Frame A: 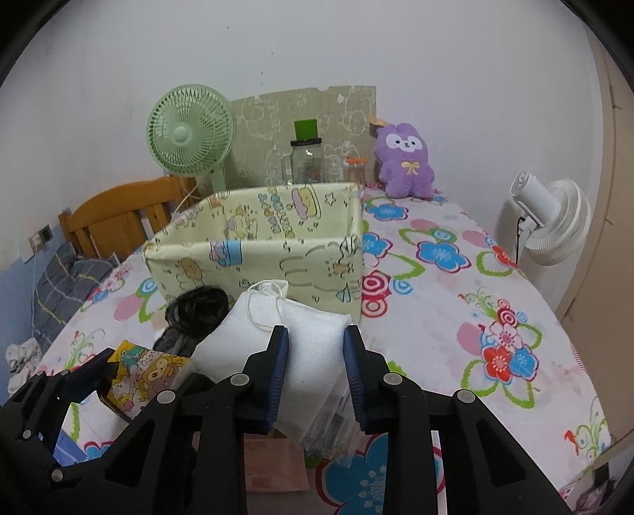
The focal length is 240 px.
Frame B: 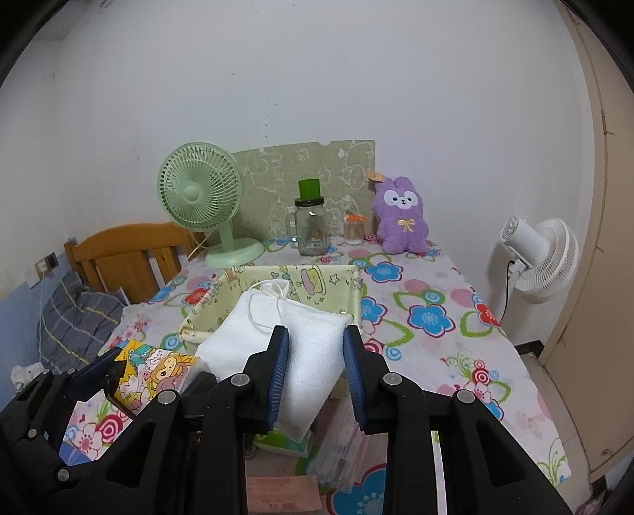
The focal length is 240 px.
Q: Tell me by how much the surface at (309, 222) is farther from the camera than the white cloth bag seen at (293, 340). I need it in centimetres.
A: 44.4cm.
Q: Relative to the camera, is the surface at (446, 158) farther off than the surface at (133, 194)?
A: No.
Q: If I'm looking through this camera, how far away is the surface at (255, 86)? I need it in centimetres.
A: 52.9cm.
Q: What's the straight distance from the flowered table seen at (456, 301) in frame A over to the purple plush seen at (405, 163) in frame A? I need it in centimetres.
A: 38.0cm.
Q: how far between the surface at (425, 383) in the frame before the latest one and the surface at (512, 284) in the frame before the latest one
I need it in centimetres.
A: 19.6cm.
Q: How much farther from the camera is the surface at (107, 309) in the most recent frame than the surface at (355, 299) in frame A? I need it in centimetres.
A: 53.2cm.
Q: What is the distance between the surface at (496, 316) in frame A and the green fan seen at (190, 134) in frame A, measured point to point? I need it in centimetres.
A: 58.0cm.
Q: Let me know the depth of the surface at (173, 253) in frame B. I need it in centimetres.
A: 76.8cm.
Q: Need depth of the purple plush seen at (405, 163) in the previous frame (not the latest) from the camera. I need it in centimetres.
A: 48.5cm.
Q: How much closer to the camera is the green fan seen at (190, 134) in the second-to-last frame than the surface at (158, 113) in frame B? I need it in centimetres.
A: 16.2cm.
